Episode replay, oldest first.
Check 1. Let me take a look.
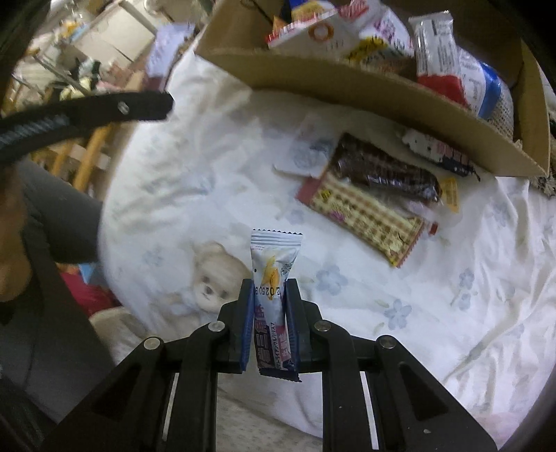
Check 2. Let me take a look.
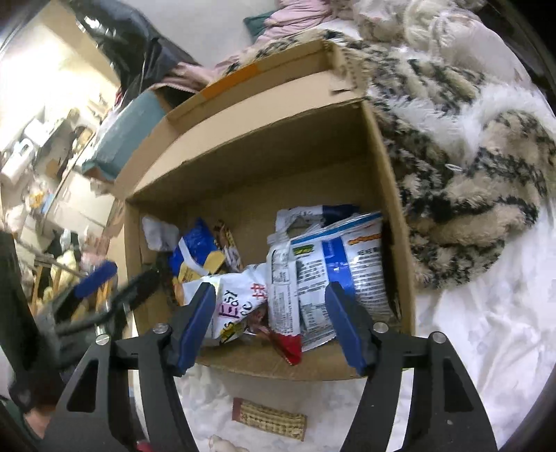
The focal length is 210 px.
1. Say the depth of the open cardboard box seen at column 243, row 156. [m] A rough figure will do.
approximately 0.18m
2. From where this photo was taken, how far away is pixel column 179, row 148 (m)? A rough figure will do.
approximately 0.23m
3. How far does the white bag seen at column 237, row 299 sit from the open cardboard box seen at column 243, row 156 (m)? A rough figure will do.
approximately 0.12m
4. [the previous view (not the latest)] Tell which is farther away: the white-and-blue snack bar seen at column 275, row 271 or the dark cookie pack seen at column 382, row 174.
the dark cookie pack
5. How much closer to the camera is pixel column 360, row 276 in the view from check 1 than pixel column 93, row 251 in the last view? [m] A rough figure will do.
1.53m
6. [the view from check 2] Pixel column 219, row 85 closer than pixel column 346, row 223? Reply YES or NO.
NO
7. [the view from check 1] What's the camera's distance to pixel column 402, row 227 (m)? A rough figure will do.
approximately 0.13m
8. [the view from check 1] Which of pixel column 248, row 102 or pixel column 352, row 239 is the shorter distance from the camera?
pixel column 352, row 239
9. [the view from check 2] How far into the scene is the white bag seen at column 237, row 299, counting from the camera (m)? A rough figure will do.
approximately 0.17m
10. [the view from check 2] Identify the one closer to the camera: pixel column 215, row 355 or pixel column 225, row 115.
pixel column 215, row 355
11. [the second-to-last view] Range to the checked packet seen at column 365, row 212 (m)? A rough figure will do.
approximately 0.14m
